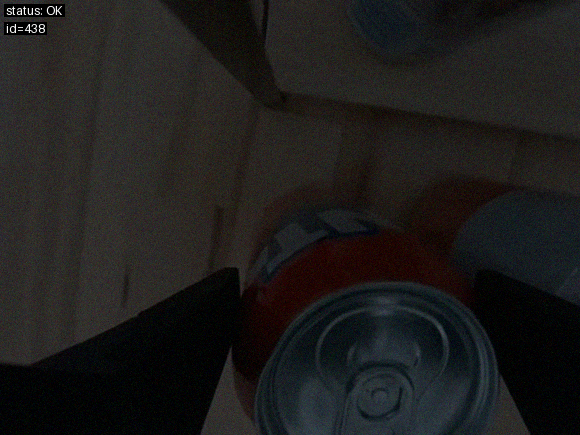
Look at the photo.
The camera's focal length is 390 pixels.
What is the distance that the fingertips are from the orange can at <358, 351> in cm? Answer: 2.8cm.
